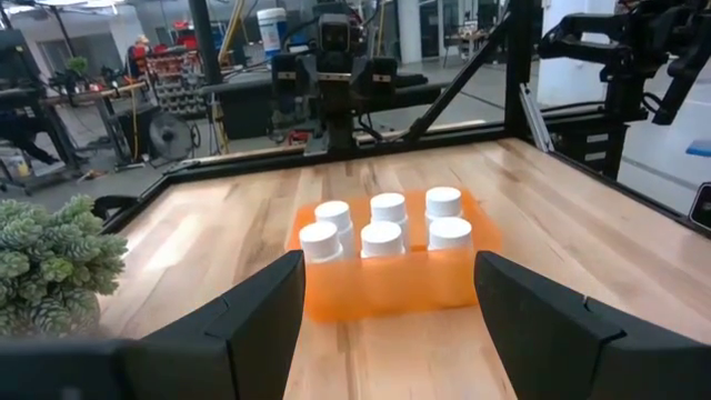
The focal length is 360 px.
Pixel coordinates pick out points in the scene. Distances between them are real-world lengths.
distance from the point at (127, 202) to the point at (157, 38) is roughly 431 cm
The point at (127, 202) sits 64 cm from the camera.
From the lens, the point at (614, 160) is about 101 cm away.
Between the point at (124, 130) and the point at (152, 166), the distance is 43 cm.
